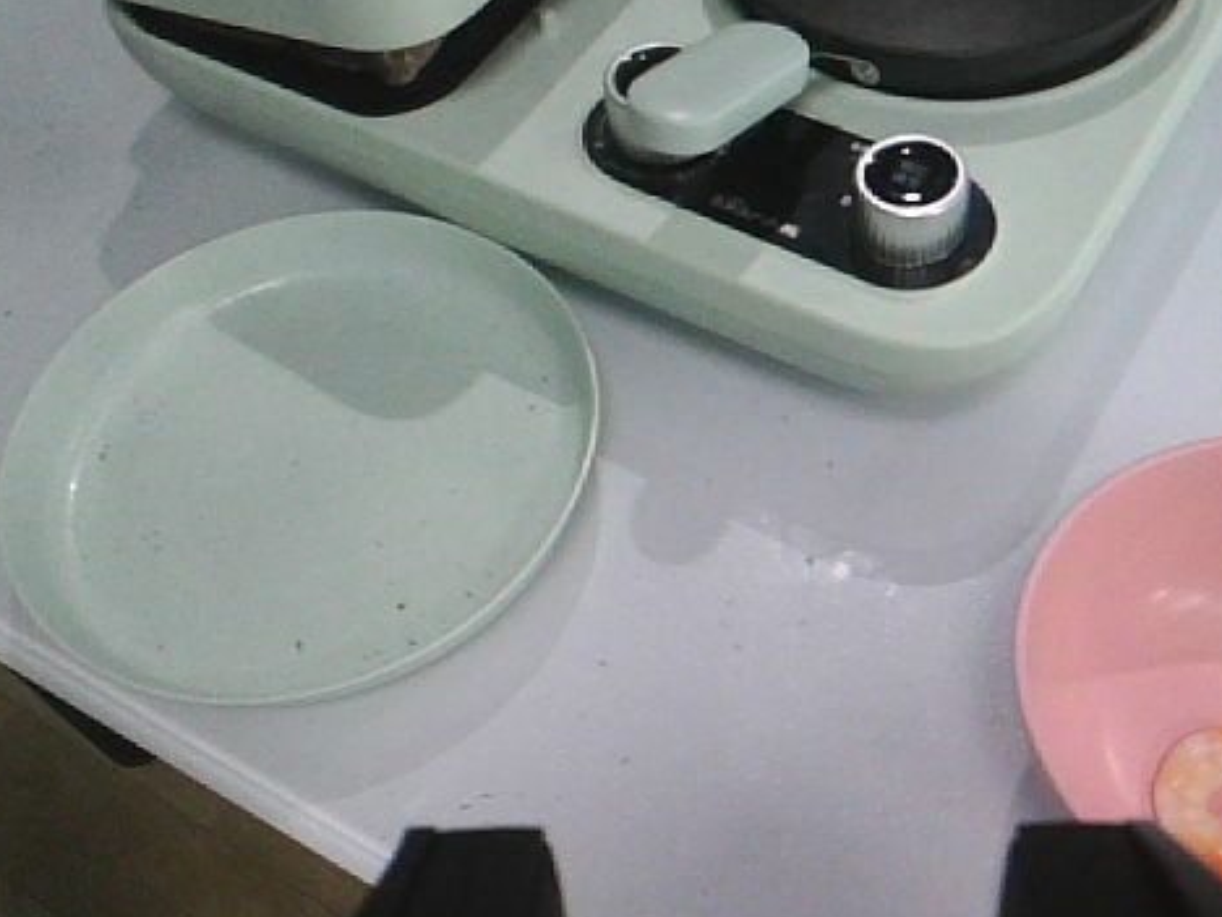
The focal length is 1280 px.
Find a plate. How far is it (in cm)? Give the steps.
Location: (298, 461)
Edges: (0, 534), (596, 385)
Apparent size = sqrt((596 - 0)^2 + (534 - 385)^2) = 614 px
Actual size: about 18.3 cm
Depth = focal length * actual size / apparent size = 1280 * 18.3 / 614 = 38.1 cm
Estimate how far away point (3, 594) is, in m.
0.41
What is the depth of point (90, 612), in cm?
39.1
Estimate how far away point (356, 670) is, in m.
0.38
